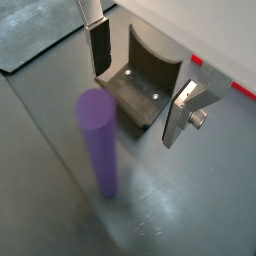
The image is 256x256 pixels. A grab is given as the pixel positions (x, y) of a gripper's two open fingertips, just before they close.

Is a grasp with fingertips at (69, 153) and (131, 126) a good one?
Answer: Yes

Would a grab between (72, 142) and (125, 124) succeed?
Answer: Yes

